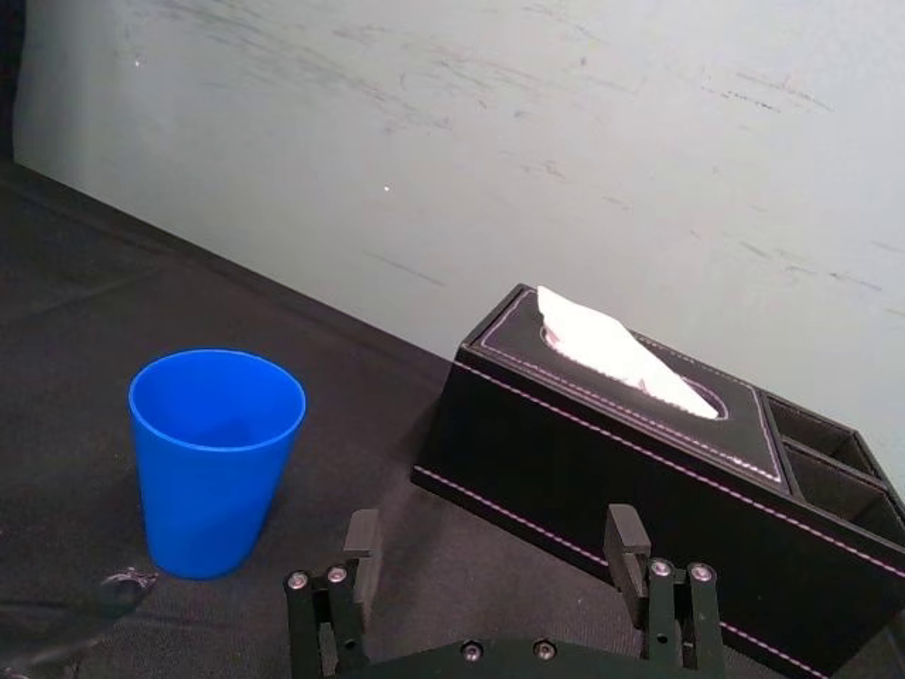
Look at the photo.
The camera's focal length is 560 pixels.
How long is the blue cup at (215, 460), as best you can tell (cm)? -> close to 9.5 cm
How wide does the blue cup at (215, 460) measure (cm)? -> It measures about 5.3 cm.
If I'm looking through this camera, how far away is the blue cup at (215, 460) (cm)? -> 19.0 cm, roughly.
